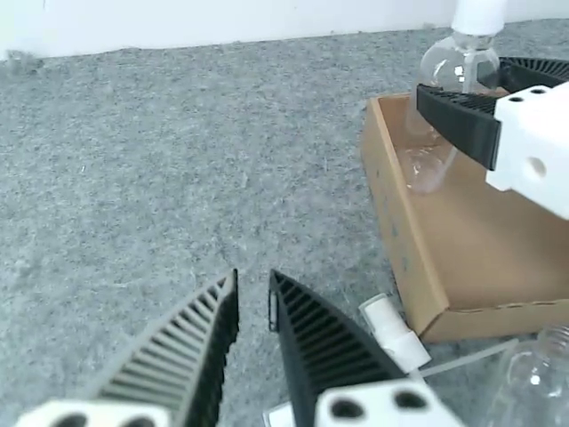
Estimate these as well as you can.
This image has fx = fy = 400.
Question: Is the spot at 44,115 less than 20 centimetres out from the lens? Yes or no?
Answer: No.

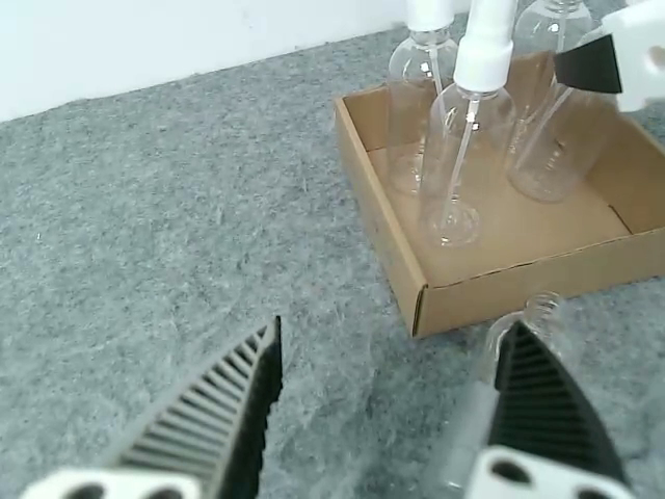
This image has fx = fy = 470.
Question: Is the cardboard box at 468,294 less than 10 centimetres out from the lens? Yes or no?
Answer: No.

